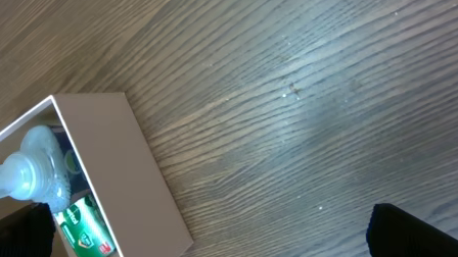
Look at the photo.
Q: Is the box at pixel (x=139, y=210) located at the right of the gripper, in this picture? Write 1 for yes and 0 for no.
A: 0
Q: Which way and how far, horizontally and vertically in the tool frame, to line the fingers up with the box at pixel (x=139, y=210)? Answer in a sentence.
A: The gripper should go 6.3 cm to the left and 15.1 cm down.
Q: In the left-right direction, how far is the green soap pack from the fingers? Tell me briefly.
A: About 14.9 cm to the left, I think.
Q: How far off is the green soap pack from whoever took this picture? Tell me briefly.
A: That's 38.8 cm.
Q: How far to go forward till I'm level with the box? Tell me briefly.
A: Approximately 16.7 cm.
